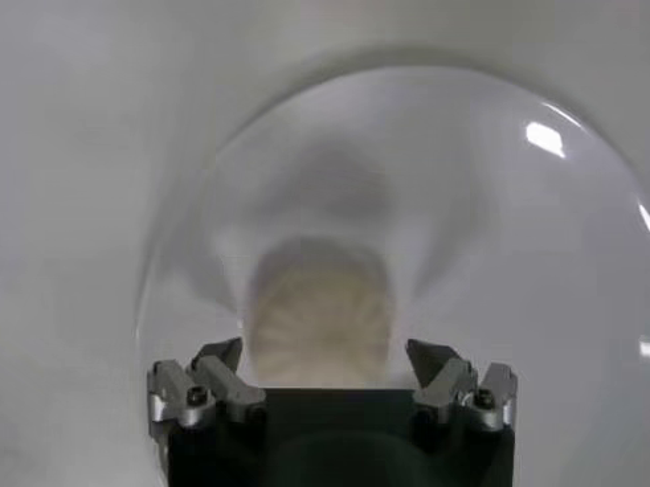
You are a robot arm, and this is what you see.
How far away does the white plate at [512, 225] sit from the point where this was shot? No need to be exact.
Answer:
27cm
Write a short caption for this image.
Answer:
A robot gripper reaches over a glossy plate with a round, pale item.
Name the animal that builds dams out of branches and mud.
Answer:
The beaver
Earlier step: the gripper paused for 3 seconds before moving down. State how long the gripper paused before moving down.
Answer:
The gripper paused for 3 seconds.
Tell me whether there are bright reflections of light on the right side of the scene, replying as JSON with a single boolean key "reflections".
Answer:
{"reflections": true}
At what distance from the camera does the spot at [516, 123] appear? No need to be exact.
Answer:
25cm
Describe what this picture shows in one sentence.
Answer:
A two-fingered gripper is positioned over a shiny white plate, with a blurry, round, cream-coloured object between its fingers.
